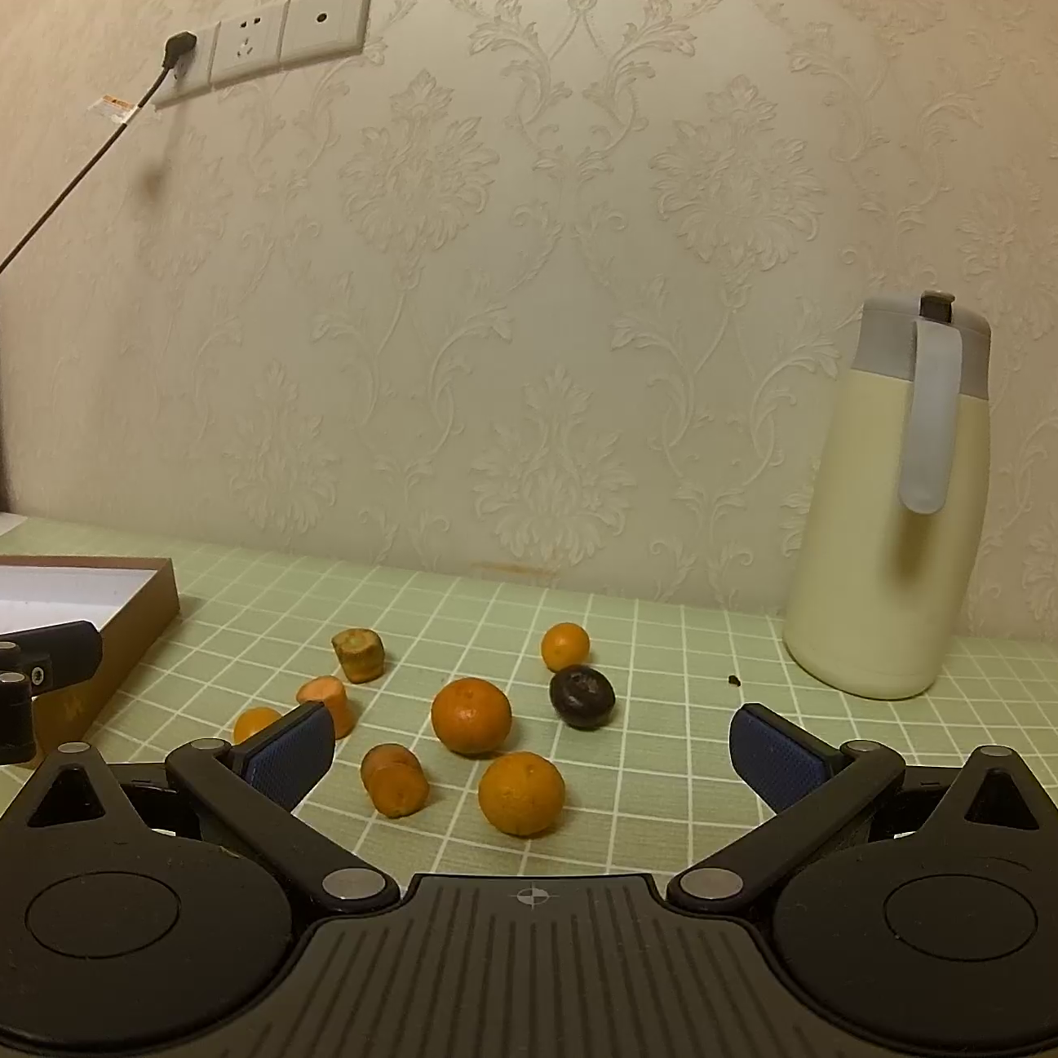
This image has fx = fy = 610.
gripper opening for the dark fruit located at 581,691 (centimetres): 4.0
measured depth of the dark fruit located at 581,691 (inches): 13.9
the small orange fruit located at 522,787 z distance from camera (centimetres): 26.6
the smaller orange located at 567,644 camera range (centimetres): 40.1
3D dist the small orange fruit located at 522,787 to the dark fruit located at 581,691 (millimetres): 96
